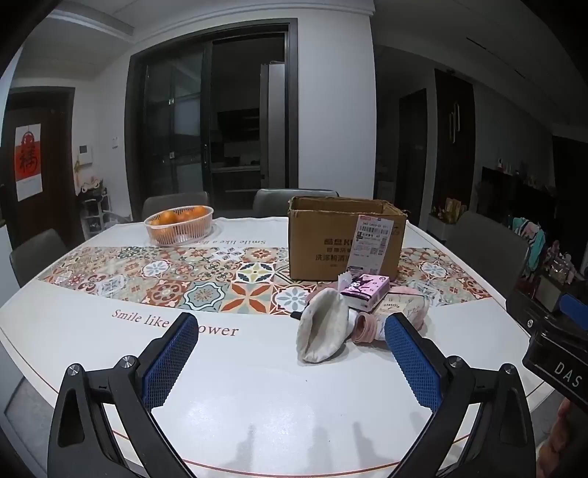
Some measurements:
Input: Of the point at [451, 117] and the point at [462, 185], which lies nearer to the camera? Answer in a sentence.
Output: Of the point at [451, 117] and the point at [462, 185], nearest the camera position is the point at [451, 117].
